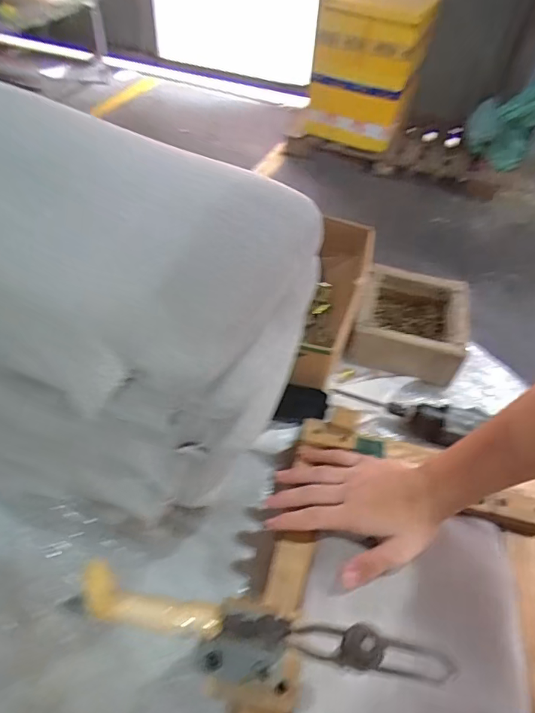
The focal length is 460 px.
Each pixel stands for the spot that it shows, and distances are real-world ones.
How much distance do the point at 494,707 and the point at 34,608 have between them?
444 millimetres

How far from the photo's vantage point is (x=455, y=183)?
2.531 m

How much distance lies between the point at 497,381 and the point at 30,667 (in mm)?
699

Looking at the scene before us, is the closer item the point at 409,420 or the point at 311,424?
the point at 311,424

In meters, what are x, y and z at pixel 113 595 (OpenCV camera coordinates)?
(-0.104, 0.162, 0.309)

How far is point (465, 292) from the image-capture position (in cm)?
71.1

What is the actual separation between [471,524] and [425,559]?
79 millimetres

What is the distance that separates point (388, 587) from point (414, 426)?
0.241m

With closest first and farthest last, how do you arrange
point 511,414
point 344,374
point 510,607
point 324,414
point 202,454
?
point 202,454
point 511,414
point 510,607
point 324,414
point 344,374

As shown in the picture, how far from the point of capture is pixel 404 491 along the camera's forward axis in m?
0.464

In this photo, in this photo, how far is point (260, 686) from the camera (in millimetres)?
353

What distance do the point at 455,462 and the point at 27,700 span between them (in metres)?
0.461

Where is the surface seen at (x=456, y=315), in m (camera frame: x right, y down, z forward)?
(0.285, -0.062, 0.689)

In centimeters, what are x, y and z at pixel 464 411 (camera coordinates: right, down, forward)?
(26.8, 7.5, 62.0)

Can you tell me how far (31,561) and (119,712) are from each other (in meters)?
0.180

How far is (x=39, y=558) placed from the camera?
503 millimetres

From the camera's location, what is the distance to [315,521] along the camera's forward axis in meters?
0.470

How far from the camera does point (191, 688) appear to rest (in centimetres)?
43.4

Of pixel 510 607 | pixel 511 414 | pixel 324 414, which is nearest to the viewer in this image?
pixel 511 414

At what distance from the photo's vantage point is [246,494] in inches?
22.35

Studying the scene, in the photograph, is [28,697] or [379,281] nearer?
[28,697]

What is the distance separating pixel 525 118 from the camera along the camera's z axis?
2.284m
